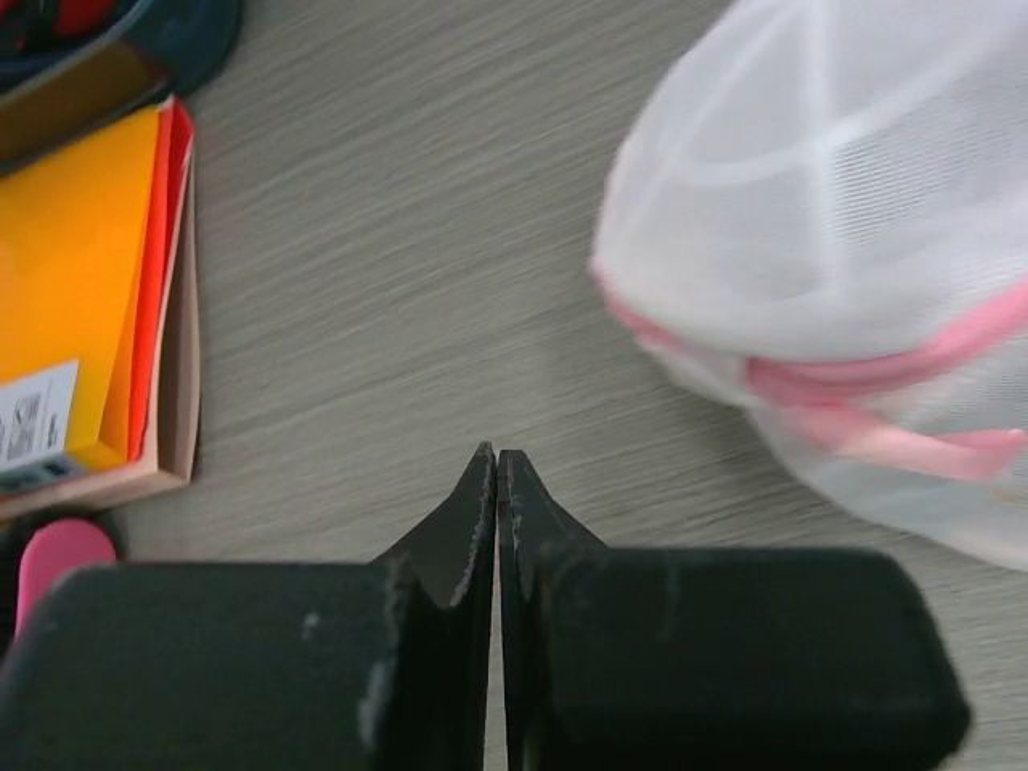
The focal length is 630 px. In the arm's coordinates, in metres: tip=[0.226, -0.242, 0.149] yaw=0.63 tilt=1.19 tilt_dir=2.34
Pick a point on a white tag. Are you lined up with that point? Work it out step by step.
White tag: pixel (37, 400)
Spot straight below the gripper: (607, 516)
Gap right in the picture ≈ -0.296 m
Gap up in the picture ≈ 0.066 m
Picture right, in the arm's axes = (cos(yaw), sin(yaw)) = (cos(0.63), sin(0.63)) = (0.808, 0.589)
Picture up, in the arm's axes = (-sin(yaw), cos(yaw)) = (-0.589, 0.808)
Move = gap right · picture right + gap up · picture up = -0.296 · (0.808, 0.589) + 0.066 · (-0.589, 0.808) = (-0.278, -0.121) m
Goal = tip + move = (0.226, -0.242) + (-0.278, -0.121) = (-0.052, -0.363) m
Distance to move = √((-0.278)² + (-0.121)²) = 0.303 m
Lined up (within 0.02 m)? 0.303 ≥ 0.02, so no
